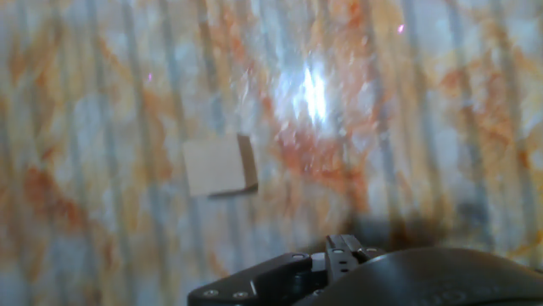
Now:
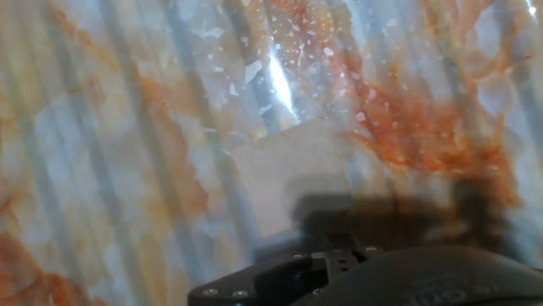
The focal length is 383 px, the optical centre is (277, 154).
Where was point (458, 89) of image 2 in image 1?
[340, 132]
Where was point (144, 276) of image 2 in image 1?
[124, 215]
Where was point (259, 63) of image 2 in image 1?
[219, 93]
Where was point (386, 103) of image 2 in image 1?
[294, 132]
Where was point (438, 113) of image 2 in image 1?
[324, 144]
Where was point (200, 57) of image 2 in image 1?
[183, 84]
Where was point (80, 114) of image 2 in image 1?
[103, 106]
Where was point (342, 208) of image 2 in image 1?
[239, 189]
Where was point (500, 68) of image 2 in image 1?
[369, 122]
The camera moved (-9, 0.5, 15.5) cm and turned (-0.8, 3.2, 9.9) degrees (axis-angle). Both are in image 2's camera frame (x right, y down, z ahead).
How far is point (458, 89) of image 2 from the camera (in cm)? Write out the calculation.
Same point in image 1: (340, 132)
Lens distortion: small
Corrected for the turn = (340, 132) rotated by (0.8, -3.2, -9.9) degrees = (313, 118)
Disparity in x = 313 − 458 = -145 px
Pixels from centre = 313 − 277 = 36 px
Depth = (focal length × move right − pixels from centre × move ahead) / disparity = (383 × (-9) − 36 × 15.5) / (-145) = (-3447 − 558) / (-145) = -4005 / (-145) = 27.6 cm
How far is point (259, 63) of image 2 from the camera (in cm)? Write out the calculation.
Same point in image 1: (219, 93)
Lens distortion: small
Corrected for the turn = (219, 93) rotated by (0.8, -3.2, -9.9) degrees = (187, 100)
Disparity in x = 187 − 259 = -72 px
Pixels from centre = 187 − 277 = -90 px
Depth = (focal length × move right − pixels from centre × move ahead) / disparity = (383 × (-9) − (-90) × 15.5) / (-72) = (-3447 − (-1395)) / (-72) = -2052 / (-72) = 28.5 cm
